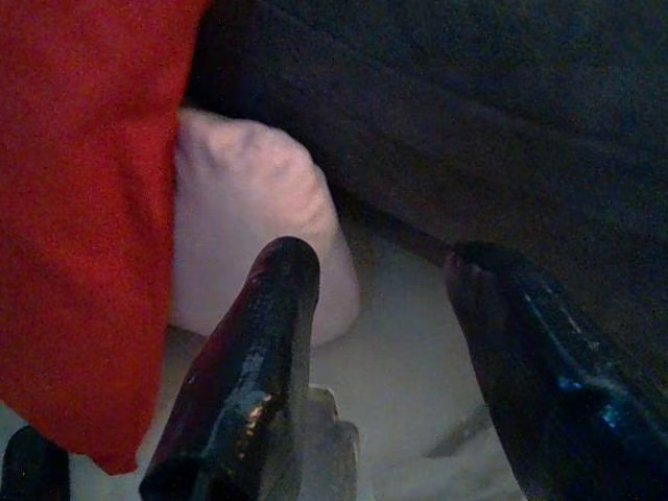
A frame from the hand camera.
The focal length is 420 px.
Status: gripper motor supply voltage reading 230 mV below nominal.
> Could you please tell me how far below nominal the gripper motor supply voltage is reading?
The gripper motor supply voltage is reading 230 mV below nominal.
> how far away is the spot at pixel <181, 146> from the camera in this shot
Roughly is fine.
23 centimetres
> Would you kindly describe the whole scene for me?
Black gripper fingers reach in from the bottom of the view towards a soft-looking, pale pink rounded object on a light surface. Red fabric hangs down the left side, and a large dark fabric-like surface fills the upper right.
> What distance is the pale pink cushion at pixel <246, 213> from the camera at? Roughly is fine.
25 centimetres
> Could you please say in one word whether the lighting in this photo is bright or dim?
Dim
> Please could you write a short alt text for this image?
Black gripper fingers near a pale pink rounded object, between red fabric and a dark surface.
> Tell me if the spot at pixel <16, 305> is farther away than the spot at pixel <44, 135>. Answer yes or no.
yes
